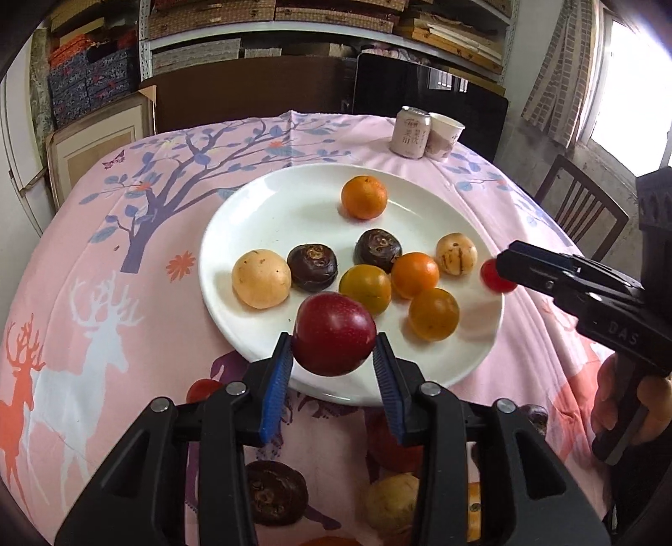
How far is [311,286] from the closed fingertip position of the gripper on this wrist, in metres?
0.067

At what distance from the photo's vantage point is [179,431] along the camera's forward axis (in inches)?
2.36

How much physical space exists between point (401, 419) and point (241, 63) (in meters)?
1.204

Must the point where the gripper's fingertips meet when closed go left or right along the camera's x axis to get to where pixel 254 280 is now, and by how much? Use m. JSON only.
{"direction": "left", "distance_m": 0.051}

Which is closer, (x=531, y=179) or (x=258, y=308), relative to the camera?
(x=258, y=308)

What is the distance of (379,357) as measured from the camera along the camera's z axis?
0.104 m

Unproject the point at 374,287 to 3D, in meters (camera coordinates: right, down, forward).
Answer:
(0.028, 0.007, 0.170)

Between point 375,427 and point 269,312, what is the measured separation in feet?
0.347

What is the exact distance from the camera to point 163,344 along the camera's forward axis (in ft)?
0.524

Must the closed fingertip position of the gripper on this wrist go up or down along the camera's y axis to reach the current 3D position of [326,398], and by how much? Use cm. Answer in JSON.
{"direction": "down", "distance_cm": 2.8}

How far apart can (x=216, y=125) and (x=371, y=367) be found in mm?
546

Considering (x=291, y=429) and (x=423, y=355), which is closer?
(x=291, y=429)

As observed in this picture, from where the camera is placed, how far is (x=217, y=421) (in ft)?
0.197

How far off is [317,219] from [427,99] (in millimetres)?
1162

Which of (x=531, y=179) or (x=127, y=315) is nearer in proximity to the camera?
(x=127, y=315)

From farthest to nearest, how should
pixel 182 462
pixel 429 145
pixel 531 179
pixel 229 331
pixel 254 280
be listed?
pixel 531 179
pixel 429 145
pixel 254 280
pixel 229 331
pixel 182 462

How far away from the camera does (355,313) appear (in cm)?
10.7

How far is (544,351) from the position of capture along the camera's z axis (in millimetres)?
184

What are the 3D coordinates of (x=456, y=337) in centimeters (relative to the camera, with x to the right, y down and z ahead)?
(9.7, 4.7, 18.0)

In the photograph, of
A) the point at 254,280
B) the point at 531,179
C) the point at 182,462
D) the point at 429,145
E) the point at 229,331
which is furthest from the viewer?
the point at 531,179

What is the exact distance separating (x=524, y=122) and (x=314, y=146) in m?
1.501

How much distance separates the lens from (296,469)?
122 mm

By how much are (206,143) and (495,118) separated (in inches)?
60.11

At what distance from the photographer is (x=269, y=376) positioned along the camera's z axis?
8.6 cm

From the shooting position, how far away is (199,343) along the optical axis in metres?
0.166

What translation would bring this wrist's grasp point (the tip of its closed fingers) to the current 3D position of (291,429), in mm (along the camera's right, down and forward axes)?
(-25, 60, 8)

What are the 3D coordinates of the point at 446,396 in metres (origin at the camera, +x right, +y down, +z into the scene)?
(0.036, 0.038, 0.069)
